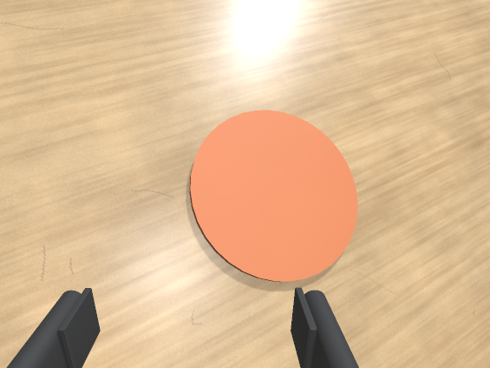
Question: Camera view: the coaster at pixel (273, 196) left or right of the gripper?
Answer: right

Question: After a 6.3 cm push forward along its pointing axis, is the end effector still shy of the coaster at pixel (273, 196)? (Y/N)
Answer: Y

